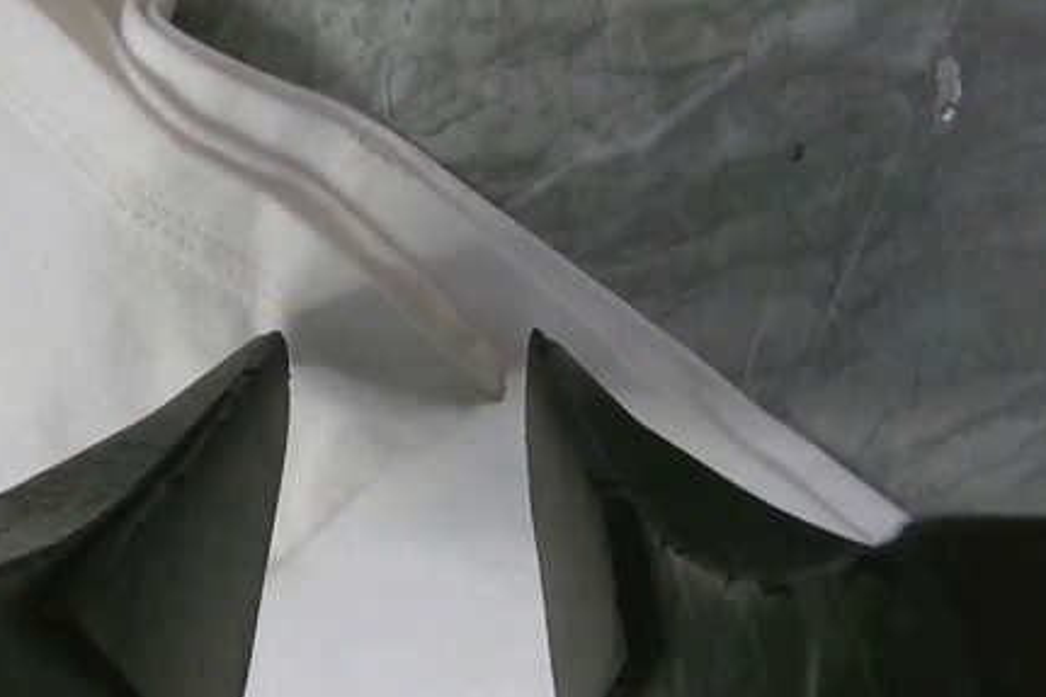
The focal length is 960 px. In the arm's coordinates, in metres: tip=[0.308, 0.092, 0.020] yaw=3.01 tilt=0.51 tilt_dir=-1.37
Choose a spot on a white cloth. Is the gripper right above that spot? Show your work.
White cloth: at (69, 202)
Going straight down, the gripper lands at: (417, 331)
Error right in the image ≈ -0.049 m
Error up in the image ≈ 0.027 m
Image right, in the arm's axes = (cos(yaw), sin(yaw)) = (cos(3.01), sin(3.01)) = (-0.991, 0.131)
Image up, in the arm's axes = (-sin(yaw), cos(yaw)) = (-0.131, -0.991)
Move = error right × image right + error up × image up = -0.049 × (-0.991, 0.131) + 0.027 × (-0.131, -0.991) = (0.045, -0.033) m
Target = tip + move = (0.308, 0.092) + (0.045, -0.033) = (0.353, 0.059) m
Length of the move = √(0.045² + (-0.033)²) = 0.056 m
Lined up (within 0.02 m)? 0.056 ≥ 0.02, so no
